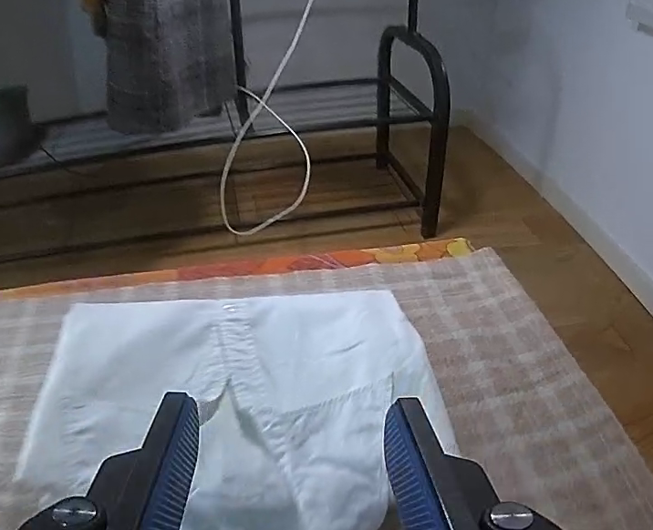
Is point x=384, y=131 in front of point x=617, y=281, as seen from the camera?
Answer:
No.
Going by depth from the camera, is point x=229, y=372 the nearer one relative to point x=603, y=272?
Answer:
Yes.
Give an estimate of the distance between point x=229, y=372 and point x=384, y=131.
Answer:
About 109.0 cm.
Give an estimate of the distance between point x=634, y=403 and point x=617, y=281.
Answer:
About 33.7 cm.
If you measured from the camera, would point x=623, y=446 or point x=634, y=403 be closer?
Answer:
Point x=623, y=446.
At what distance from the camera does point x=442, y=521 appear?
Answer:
About 7.9 cm.
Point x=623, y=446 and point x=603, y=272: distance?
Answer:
About 79.2 cm.
